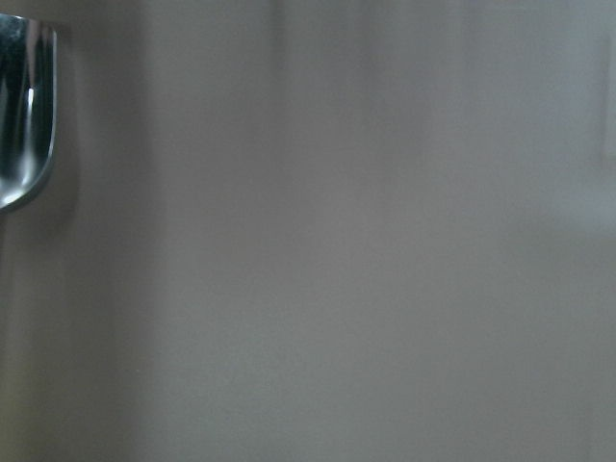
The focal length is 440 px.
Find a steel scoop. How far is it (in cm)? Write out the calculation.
Pixel: (26, 38)
Edges: (27, 19), (27, 200)
Size in the image = 200 − 19 = 181 px
Actual size ≈ 13.0 cm
Depth = focal length × actual size ÷ size in the image = 440 × 13.0 ÷ 181 = 31.6 cm
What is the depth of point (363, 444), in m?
0.372
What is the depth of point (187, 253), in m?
0.347
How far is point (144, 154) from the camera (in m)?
0.339
